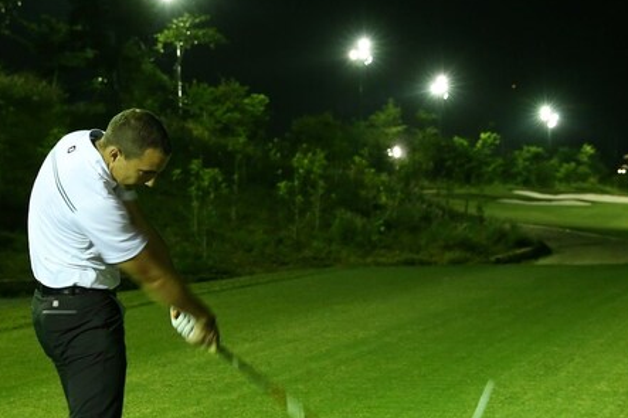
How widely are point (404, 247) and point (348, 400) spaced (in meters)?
21.4

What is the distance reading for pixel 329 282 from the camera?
767 inches

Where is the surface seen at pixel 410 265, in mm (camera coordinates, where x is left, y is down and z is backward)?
(-1991, 1170, -25585)

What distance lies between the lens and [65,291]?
15.7ft

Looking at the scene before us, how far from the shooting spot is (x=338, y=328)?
13656mm

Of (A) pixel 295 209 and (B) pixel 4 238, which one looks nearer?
(B) pixel 4 238

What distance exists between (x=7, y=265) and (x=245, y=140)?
16.9m

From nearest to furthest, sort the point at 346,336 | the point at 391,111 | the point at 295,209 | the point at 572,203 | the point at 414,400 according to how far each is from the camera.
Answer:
the point at 414,400 → the point at 346,336 → the point at 295,209 → the point at 572,203 → the point at 391,111

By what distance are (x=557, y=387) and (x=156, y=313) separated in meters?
6.62

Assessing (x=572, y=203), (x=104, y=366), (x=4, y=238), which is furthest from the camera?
(x=572, y=203)

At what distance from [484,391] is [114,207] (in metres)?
5.50

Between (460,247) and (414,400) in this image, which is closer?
(414,400)

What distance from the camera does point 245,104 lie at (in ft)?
172

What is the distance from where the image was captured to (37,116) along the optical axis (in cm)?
3245

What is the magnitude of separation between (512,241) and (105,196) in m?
29.5

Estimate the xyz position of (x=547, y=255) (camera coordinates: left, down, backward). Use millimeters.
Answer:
(-6414, 1274, -33712)

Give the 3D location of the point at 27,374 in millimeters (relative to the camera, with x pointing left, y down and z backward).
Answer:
(2463, 1434, -10863)

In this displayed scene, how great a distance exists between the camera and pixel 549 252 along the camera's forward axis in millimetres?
34455

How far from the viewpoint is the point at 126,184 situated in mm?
4800

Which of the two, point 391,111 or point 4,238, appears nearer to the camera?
point 4,238

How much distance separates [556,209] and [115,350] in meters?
51.1

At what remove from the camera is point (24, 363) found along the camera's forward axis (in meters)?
11.5

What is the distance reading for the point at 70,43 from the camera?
143 ft
